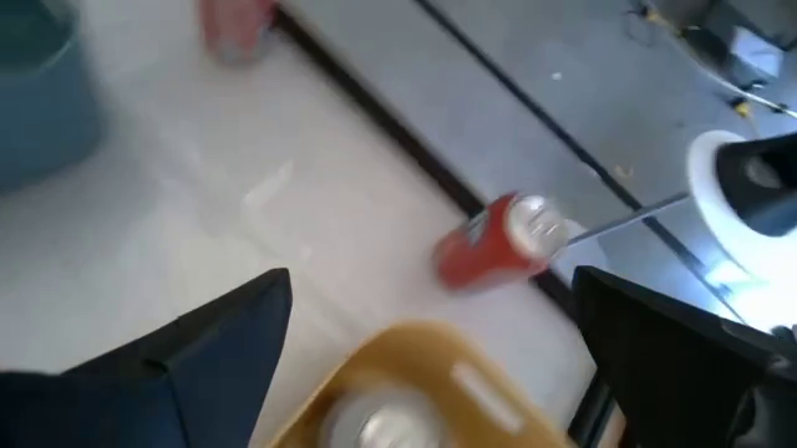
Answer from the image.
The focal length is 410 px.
How far in the gripper's pointing direction does the red soda can at x=499, y=249 lie beyond the fingertips, in m? Answer: 0.178 metres
By how much, and which way, is the red soda can at x=499, y=249 off to the side of the gripper, in m? Answer: right 0.064 metres
